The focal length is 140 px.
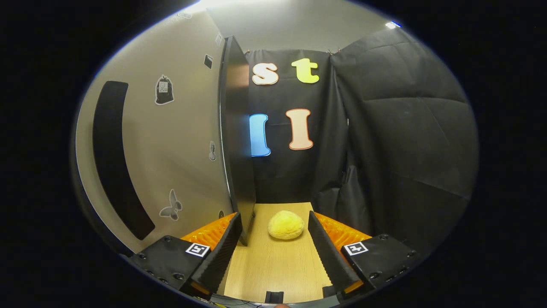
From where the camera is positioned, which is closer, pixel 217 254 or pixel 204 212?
pixel 217 254

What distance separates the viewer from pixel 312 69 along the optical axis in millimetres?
726

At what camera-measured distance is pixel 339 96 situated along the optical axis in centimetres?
69.8

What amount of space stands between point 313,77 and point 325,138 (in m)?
0.469

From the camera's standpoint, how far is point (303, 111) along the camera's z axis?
2.527 ft

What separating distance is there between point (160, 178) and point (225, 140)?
0.682 feet

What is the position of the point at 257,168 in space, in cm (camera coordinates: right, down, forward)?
(-10.0, 8.2, 83.4)

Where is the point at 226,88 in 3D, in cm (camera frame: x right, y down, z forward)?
(-11.9, -19.4, 29.1)

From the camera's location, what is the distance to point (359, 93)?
529 mm

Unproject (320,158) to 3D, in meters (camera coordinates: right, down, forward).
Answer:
(0.281, 0.013, 0.795)

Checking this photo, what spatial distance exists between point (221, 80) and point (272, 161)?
613 mm

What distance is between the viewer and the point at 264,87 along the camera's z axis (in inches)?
29.90

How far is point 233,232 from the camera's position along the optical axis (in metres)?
0.109

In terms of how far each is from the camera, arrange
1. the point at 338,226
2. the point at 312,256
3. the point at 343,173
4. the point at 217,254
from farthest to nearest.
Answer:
the point at 343,173
the point at 312,256
the point at 338,226
the point at 217,254

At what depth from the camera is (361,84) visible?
0.495m

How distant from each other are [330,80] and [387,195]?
2.712ft

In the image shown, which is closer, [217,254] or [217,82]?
[217,254]

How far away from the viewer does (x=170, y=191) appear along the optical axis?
0.454 ft

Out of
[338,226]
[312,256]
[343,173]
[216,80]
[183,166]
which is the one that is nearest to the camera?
[338,226]

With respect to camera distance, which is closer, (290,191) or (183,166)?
(183,166)

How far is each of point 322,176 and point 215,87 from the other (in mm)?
754

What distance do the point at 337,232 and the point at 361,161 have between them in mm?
642

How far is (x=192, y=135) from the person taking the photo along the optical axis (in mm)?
201
